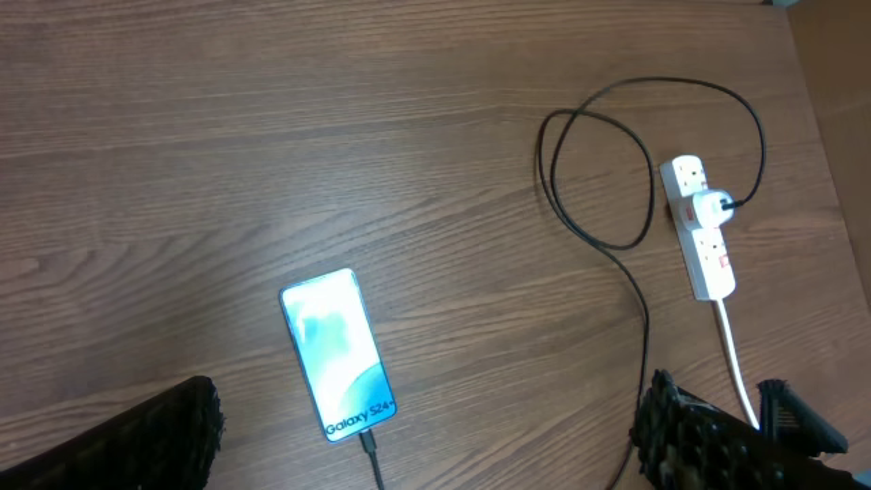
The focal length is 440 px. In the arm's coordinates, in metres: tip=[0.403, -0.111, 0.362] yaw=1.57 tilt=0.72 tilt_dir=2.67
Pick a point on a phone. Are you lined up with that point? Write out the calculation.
Phone: pixel (321, 301)
Going straight down, the gripper lands at: (295, 337)
Offset right in the image: about 0.023 m
Offset up in the image: about 0.036 m
Image right, in the arm's axes = (cos(yaw), sin(yaw)) = (cos(1.57), sin(1.57)) = (0.001, 1.000)
Image up, in the arm's axes = (-sin(yaw), cos(yaw)) = (-1.000, 0.001)
Move = offset right * image right + offset up * image up = 0.023 * (0.001, 1.000) + 0.036 * (-1.000, 0.001) = (-0.036, 0.023) m
Goal = tip + move = (0.403, -0.111) + (-0.036, 0.023) = (0.367, -0.088) m
Length of the move = sqrt((-0.036)^2 + 0.023^2) = 0.043 m
Lined up (within 0.02 m)? 0.043 >= 0.02, so no
